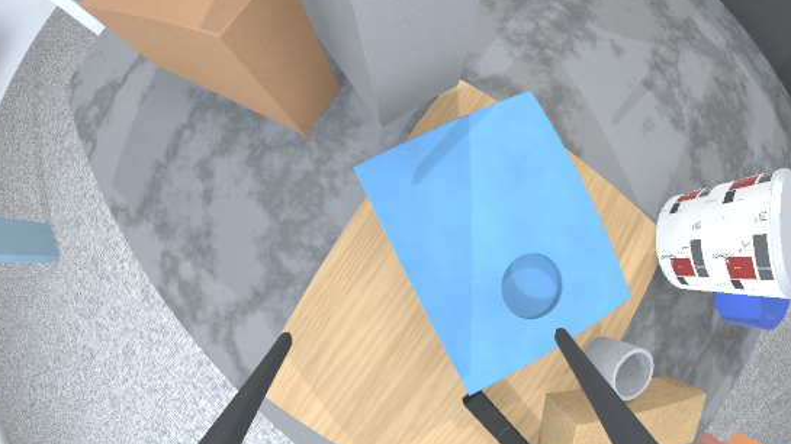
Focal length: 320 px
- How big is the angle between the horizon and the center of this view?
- 83 degrees.
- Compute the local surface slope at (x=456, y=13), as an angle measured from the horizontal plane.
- 90 degrees.
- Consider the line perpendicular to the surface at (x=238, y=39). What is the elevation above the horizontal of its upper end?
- 0 degrees.
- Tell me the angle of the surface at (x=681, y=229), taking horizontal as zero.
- 90 degrees.
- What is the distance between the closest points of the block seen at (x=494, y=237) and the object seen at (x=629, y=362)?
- 1.1 inches.
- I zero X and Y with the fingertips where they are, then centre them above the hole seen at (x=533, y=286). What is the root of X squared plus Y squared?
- 2.3 inches.
